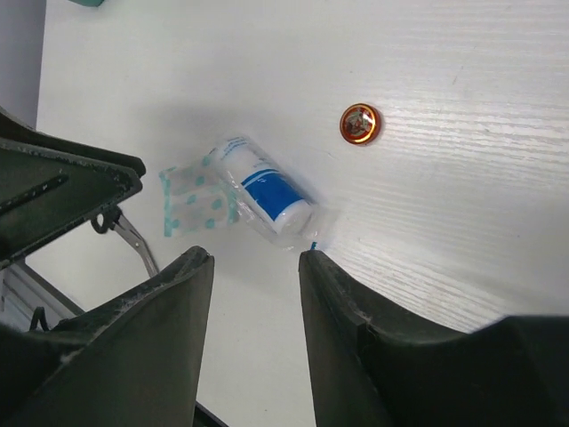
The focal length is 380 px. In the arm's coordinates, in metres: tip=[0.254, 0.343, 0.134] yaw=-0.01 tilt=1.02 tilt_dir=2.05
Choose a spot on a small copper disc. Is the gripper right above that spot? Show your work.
Small copper disc: at (362, 120)
Going straight down, the gripper lands at: (373, 237)
Offset right in the picture ≈ -0.005 m
Offset up in the picture ≈ 0.074 m
Picture right, in the arm's axes = (cos(yaw), sin(yaw)) = (cos(-0.01), sin(-0.01)) = (1.000, -0.010)
Picture up, in the arm's axes = (-sin(yaw), cos(yaw)) = (0.010, 1.000)
Move = offset right · picture right + offset up · picture up = -0.005 · (1.000, -0.010) + 0.074 · (0.010, 1.000) = (-0.004, 0.074) m
New position = tip + move = (0.254, 0.343) + (-0.004, 0.074) = (0.250, 0.417) m
Distance to move = √((-0.004)² + 0.074²) = 0.074 m
Lined up (within 0.02 m)? 0.074 ≥ 0.02, so no
